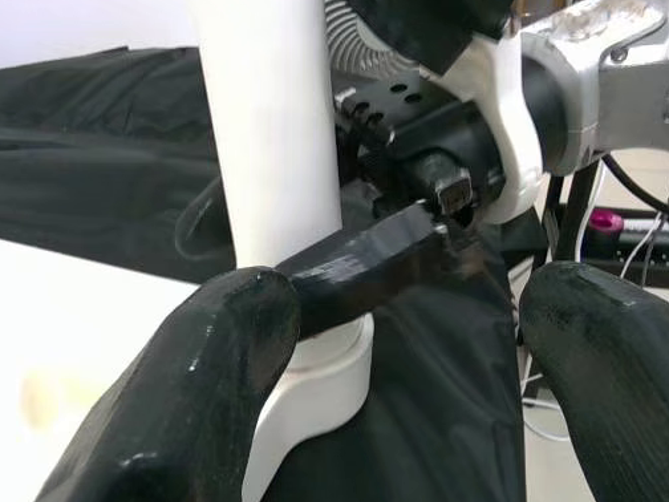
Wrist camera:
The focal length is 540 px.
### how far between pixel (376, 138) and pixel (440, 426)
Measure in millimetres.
Roughly 110 millimetres.

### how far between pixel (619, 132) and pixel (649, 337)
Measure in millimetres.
Roughly 165 millimetres.

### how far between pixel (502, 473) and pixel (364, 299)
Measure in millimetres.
Roughly 96 millimetres.

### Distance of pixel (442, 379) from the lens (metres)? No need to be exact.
Roughly 0.22 metres.

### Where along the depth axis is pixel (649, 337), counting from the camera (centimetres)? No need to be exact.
Roughly 7 centimetres.

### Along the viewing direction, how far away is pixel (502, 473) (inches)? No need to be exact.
Roughly 8 inches.

